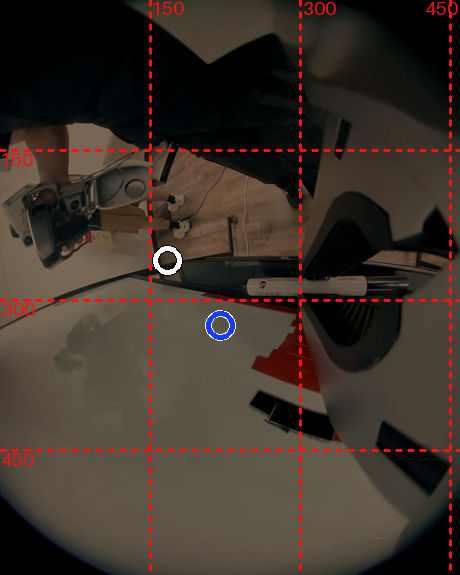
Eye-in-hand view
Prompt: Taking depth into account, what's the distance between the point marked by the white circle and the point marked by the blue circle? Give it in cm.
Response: 161.6

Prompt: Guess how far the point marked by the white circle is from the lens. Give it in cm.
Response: 151.9

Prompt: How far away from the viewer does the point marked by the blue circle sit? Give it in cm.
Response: 12.5

